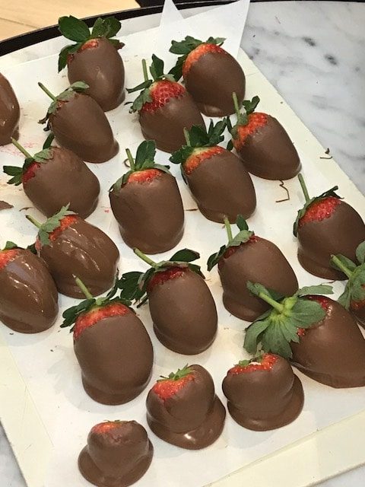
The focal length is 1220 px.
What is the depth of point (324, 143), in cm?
73.3
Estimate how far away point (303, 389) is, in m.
0.61
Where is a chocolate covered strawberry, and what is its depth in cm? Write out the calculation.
Pixel: (109, 346)
Opposite edges: (77, 278), (128, 401)
Apparent span = sqrt((128 - 77)^2 + (401 - 278)^2) = 133 px
True span ≈ 6.6 cm
Distance from the camera = focal length * true span / apparent span = 1220 * 6.6 / 133 = 60.5 cm
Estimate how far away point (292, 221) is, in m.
0.68
